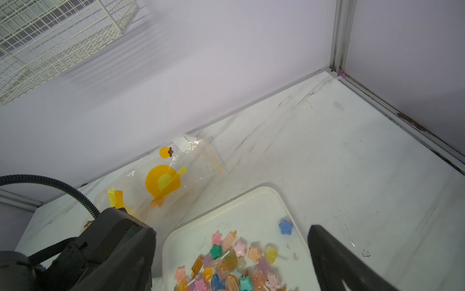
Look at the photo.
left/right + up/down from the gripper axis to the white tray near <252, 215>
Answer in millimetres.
right: 46 millimetres, down: 184 millimetres

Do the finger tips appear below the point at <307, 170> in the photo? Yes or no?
yes

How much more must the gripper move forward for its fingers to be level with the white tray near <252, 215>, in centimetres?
approx. 17.1 centimetres

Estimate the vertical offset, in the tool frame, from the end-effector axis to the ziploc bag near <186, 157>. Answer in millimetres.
down: 142 millimetres

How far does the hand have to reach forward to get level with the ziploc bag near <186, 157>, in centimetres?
approx. 31.2 centimetres

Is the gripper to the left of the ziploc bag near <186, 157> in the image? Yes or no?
no

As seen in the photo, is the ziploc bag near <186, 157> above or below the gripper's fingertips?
above

